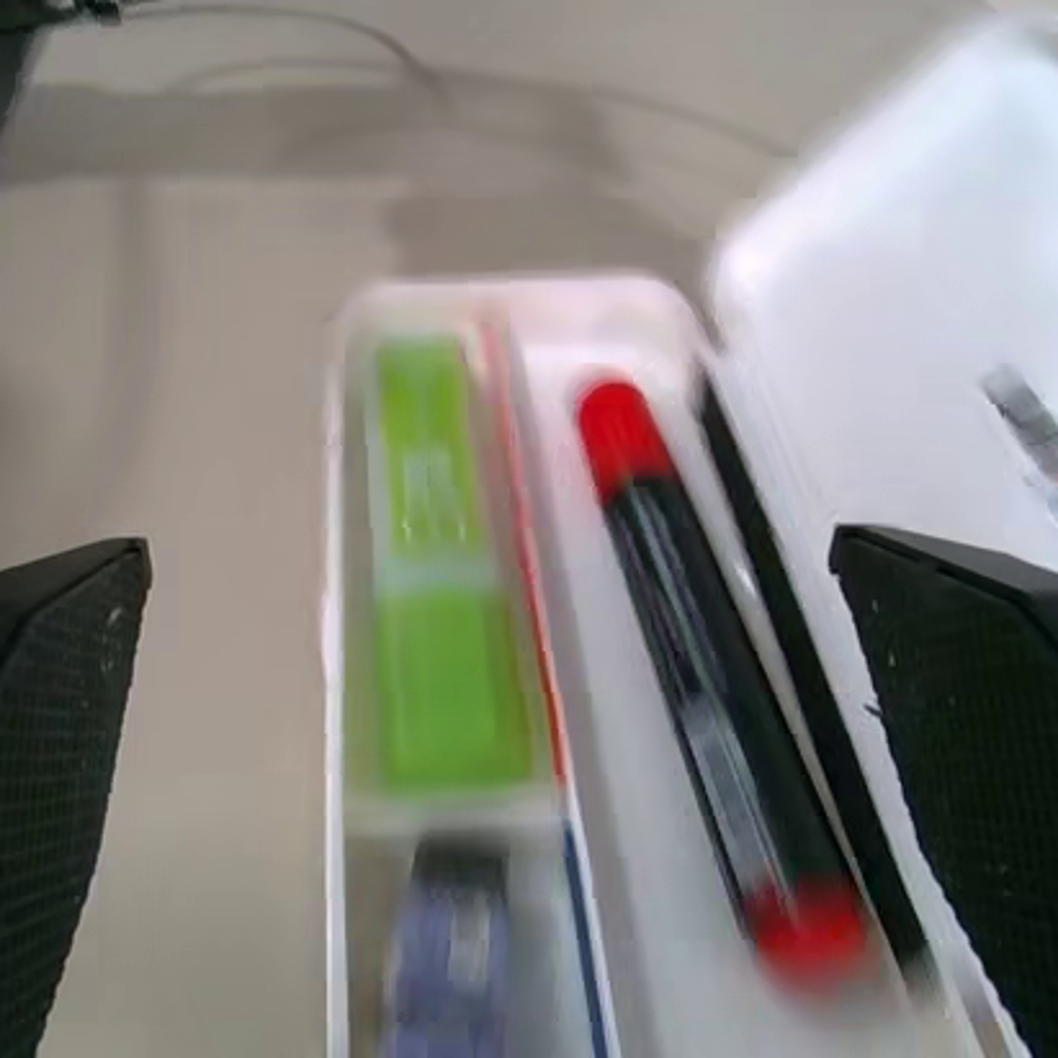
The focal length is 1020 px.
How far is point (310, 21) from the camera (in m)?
0.41
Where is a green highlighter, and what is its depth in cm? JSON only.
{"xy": [454, 706], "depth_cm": 18.3}
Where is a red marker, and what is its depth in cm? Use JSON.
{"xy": [783, 871], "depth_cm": 16.0}
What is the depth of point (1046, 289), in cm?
18.3
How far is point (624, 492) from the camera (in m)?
0.22
